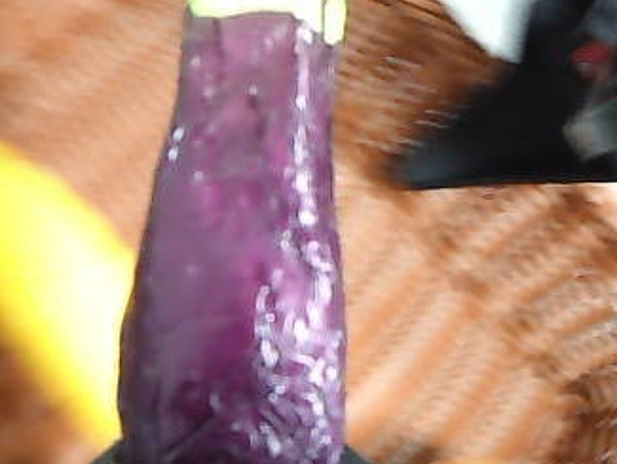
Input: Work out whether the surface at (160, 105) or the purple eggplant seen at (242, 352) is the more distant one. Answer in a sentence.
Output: The surface at (160, 105) is the more distant one.
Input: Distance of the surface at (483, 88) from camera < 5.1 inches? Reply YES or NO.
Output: NO.
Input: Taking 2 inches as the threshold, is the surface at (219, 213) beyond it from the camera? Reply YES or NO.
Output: YES.
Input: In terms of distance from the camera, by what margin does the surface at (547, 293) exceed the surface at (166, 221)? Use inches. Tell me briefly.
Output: About 10.2 inches.
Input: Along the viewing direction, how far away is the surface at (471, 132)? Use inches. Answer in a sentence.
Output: It's roughly 12.6 inches from the lens.
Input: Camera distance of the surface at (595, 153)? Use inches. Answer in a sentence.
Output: I'd estimate 11.0 inches.
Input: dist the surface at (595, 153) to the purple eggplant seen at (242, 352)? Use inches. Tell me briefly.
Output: Around 8.4 inches, point to point.
